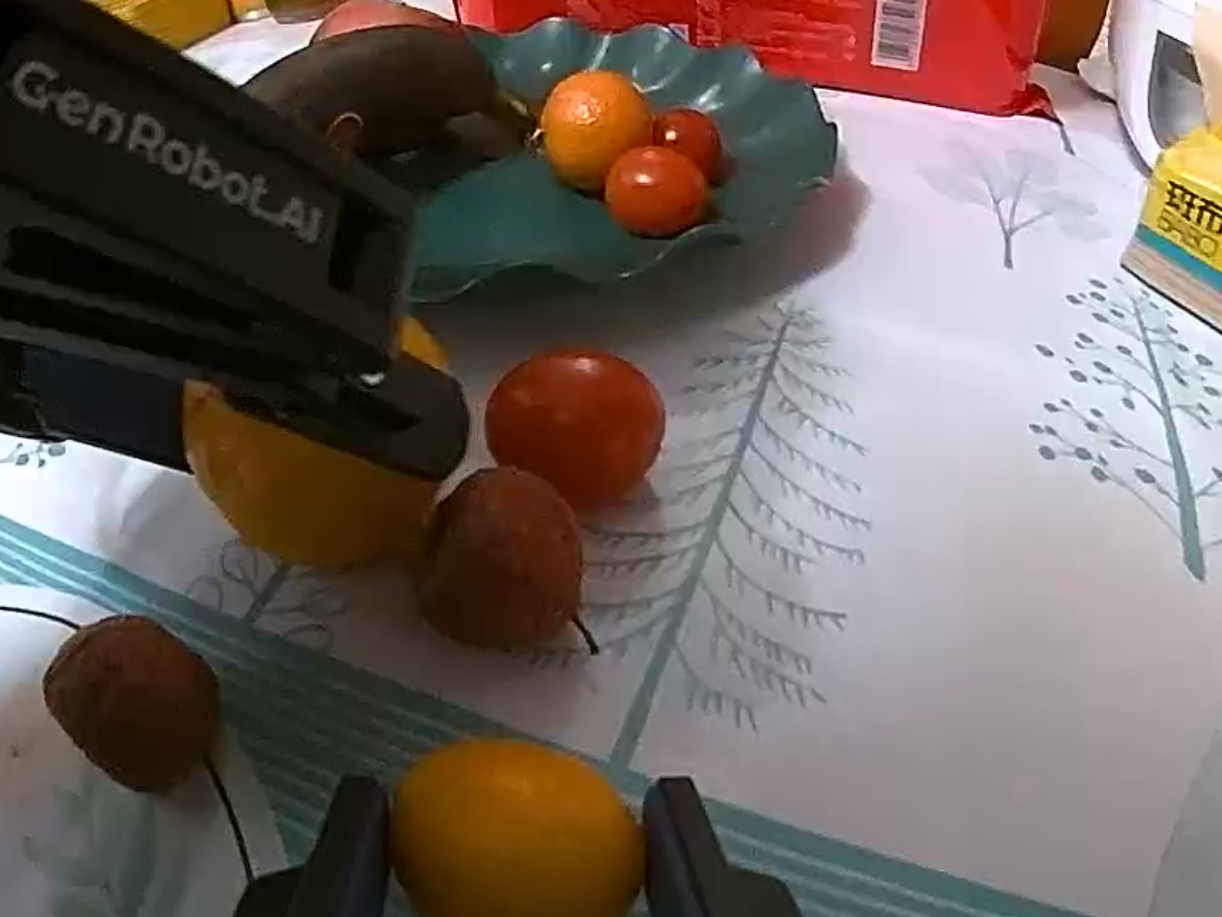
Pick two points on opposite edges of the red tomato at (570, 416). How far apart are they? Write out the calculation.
Physical span ≈ 3.6 cm
Opposite edges: (503, 376), (653, 466)
Apparent span = √((653 - 503)² + (466 - 376)²) = 175 px
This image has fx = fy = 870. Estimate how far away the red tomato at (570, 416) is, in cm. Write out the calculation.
Distance = focal length × physical span / apparent span = 870 × 3.6 / 175 = 17.9 cm
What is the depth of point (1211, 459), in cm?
17.8
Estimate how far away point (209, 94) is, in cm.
6.4
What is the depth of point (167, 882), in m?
0.139
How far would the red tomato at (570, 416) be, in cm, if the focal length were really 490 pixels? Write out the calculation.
Distance = focal length × physical span / apparent span = 490 × 3.6 / 175 = 10.1 cm
